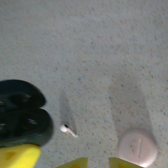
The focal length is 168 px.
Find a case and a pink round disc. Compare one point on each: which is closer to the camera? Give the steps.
Case: at (12, 121), depth ≈ 10.7 cm
Pink round disc: at (137, 147), depth ≈ 19.8 cm
Depths: 10.7 < 19.8
Closer: case
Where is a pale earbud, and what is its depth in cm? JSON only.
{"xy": [68, 129], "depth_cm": 26.0}
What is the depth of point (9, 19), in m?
0.474
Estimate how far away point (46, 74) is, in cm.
33.7
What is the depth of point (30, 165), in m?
0.114
